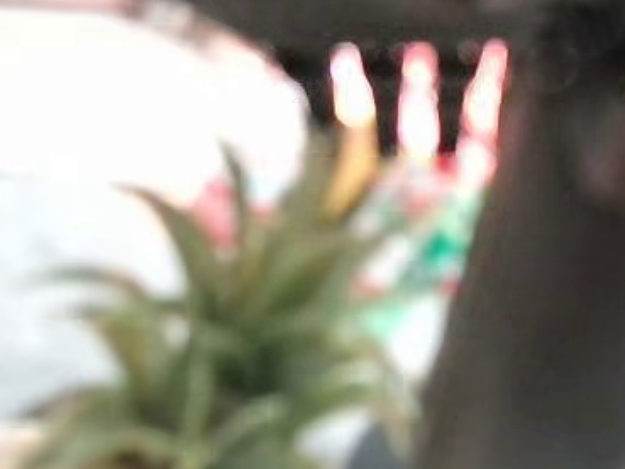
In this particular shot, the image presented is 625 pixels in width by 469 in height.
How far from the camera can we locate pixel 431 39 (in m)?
0.06

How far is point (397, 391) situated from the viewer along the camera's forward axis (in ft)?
0.50

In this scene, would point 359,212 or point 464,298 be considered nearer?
point 464,298

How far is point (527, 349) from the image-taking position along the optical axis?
7.0 centimetres

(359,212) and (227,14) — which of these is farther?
(359,212)

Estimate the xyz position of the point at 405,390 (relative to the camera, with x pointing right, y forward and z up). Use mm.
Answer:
(28, 153, -46)

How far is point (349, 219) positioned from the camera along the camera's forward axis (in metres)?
0.17

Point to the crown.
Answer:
[243, 373]

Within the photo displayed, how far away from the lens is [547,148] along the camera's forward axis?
56mm

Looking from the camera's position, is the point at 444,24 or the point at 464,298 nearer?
the point at 444,24

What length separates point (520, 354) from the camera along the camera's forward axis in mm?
71

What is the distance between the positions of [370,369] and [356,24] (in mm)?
120

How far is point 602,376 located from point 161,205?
0.15 meters

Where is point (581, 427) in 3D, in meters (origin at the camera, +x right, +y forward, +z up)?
(0.040, 0.073, -0.030)

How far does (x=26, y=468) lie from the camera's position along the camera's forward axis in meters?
0.17

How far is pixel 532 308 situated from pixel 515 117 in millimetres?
27

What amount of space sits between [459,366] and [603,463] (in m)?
0.03

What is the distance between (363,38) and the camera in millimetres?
64
